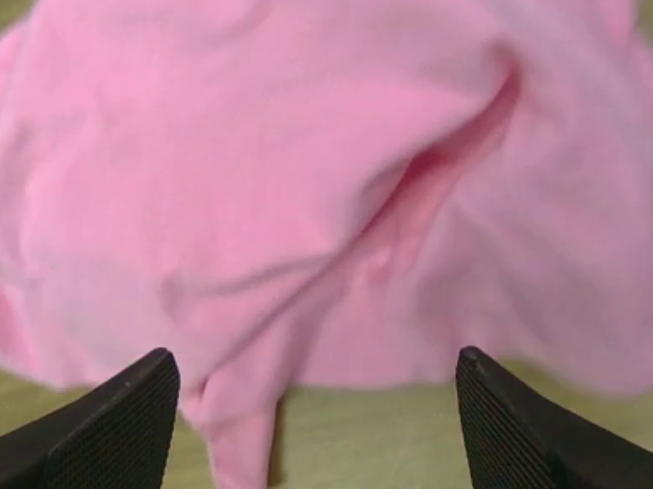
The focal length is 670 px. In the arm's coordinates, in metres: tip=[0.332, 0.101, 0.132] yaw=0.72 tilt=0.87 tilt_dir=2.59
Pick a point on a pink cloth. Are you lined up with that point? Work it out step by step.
Pink cloth: pixel (333, 125)
Where the gripper would land if lowered vertically: (411, 318)
Error right in the picture ≈ -0.020 m
Error up in the picture ≈ 0.065 m
Picture right, in the arm's axes = (cos(yaw), sin(yaw)) = (cos(0.72), sin(0.72)) = (0.752, 0.659)
Picture up, in the arm's axes = (-sin(yaw), cos(yaw)) = (-0.659, 0.752)
Move = error right × picture right + error up × picture up = -0.020 × (0.752, 0.659) + 0.065 × (-0.659, 0.752) = (-0.058, 0.036) m
New position = tip + move = (0.332, 0.101) + (-0.058, 0.036) = (0.274, 0.137) m
Length of the move = √((-0.058)² + 0.036²) = 0.068 m
Lined up (within 0.02 m)? 0.068 ≥ 0.02, so no
